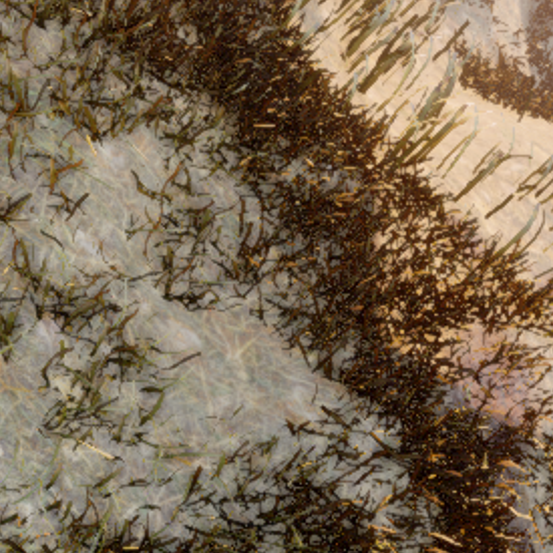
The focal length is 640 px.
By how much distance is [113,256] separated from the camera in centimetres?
478

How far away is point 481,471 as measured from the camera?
6.48 m

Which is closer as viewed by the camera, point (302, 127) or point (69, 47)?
point (69, 47)

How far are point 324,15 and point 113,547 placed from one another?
29.4 feet

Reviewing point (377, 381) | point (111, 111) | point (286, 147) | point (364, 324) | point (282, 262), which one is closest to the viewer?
point (111, 111)

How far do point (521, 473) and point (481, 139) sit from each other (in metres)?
6.23

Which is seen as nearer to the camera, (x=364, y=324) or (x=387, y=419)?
(x=387, y=419)

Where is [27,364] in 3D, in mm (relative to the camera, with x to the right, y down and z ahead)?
(-1574, 561, 3882)

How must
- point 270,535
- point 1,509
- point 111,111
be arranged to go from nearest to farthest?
point 1,509
point 270,535
point 111,111

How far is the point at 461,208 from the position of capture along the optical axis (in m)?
9.14

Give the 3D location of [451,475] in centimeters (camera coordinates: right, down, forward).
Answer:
(163, 190, 600)

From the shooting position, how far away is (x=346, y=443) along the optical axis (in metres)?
5.49

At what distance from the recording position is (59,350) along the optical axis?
4134 millimetres

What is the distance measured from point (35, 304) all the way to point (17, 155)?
1.16 m

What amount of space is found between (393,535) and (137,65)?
14.9 feet

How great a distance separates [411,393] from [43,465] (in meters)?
3.59

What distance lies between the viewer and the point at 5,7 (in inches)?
207

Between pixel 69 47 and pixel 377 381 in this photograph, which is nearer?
pixel 69 47

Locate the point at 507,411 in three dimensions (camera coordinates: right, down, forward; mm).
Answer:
(2454, 1495, 7051)

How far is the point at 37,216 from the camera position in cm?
450

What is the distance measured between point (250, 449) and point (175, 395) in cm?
70

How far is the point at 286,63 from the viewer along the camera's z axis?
874 cm

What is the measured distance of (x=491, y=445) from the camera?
6812 millimetres
